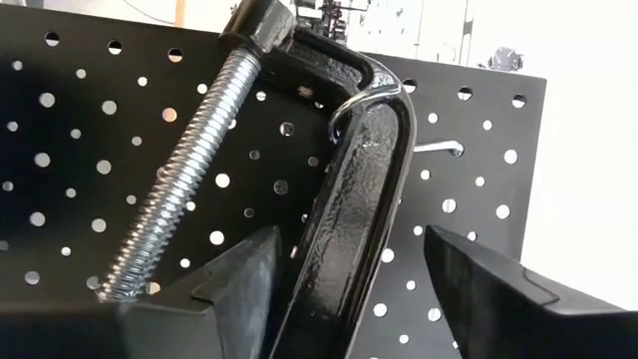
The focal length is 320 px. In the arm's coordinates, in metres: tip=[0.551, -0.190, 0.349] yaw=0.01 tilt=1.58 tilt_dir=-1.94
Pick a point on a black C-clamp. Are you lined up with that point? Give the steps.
Black C-clamp: at (364, 189)
Going straight down, the gripper lands at: (352, 236)
Gap right in the image ≈ 0.011 m
Gap up in the image ≈ -0.012 m (as if seen from straight overhead; perspective puts the point's pixel above the landing spot)
Image right, in the arm's axes = (cos(yaw), sin(yaw)) = (cos(0.01), sin(0.01)) = (1.000, 0.010)
Image up, in the arm's axes = (-sin(yaw), cos(yaw)) = (-0.010, 1.000)
Move = gap right * image right + gap up * image up = 0.011 * (1.000, 0.010) + (-0.012) * (-0.010, 1.000) = (0.011, -0.012) m
New position = tip + move = (0.551, -0.190) + (0.011, -0.012) = (0.562, -0.202) m
Distance to move = sqrt(0.011^2 + (-0.012)^2) = 0.016 m
Lined up (within 0.02 m)? 0.016 < 0.02, so yes
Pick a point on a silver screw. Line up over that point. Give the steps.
Silver screw: at (179, 189)
Going straight down, the gripper lands at: (352, 236)
Gap right in the image ≈ 0.018 m (as if seen from straight overhead; perspective puts the point's pixel left of the landing spot)
Gap up in the image ≈ -0.003 m
Image right, in the arm's axes = (cos(yaw), sin(yaw)) = (cos(0.01), sin(0.01)) = (1.000, 0.010)
Image up, in the arm's axes = (-sin(yaw), cos(yaw)) = (-0.010, 1.000)
Move = gap right * image right + gap up * image up = 0.018 * (1.000, 0.010) + (-0.003) * (-0.010, 1.000) = (0.018, -0.003) m
New position = tip + move = (0.551, -0.190) + (0.018, -0.003) = (0.569, -0.193) m
Distance to move = sqrt(0.018^2 + (-0.003)^2) = 0.018 m
Lined up to begin with (within 0.02 m)? 0.018 < 0.02, so yes
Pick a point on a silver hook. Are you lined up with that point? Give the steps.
Silver hook: at (350, 103)
Going straight down, the gripper lands at: (352, 236)
Gap right in the image ≈ 0.031 m
Gap up in the image ≈ -0.035 m (as if seen from straight overhead; perspective puts the point's pixel above the landing spot)
Image right, in the arm's axes = (cos(yaw), sin(yaw)) = (cos(0.01), sin(0.01)) = (1.000, 0.010)
Image up, in the arm's axes = (-sin(yaw), cos(yaw)) = (-0.010, 1.000)
Move = gap right * image right + gap up * image up = 0.031 * (1.000, 0.010) + (-0.035) * (-0.010, 1.000) = (0.031, -0.035) m
New position = tip + move = (0.551, -0.190) + (0.031, -0.035) = (0.582, -0.225) m
Distance to move = sqrt(0.031^2 + (-0.035)^2) = 0.047 m
Lined up (within 0.02 m)? 0.047 >= 0.02, so no
